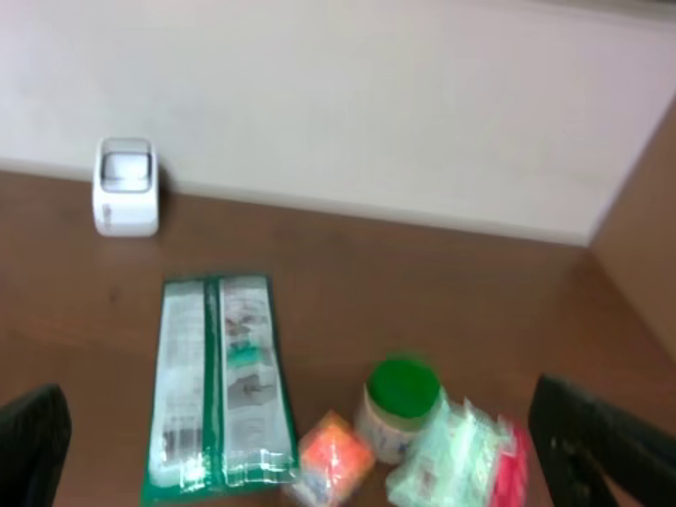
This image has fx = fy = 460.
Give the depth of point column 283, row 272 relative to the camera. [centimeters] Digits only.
65.3
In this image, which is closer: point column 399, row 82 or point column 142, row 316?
point column 142, row 316
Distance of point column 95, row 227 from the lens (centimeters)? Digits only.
64.9
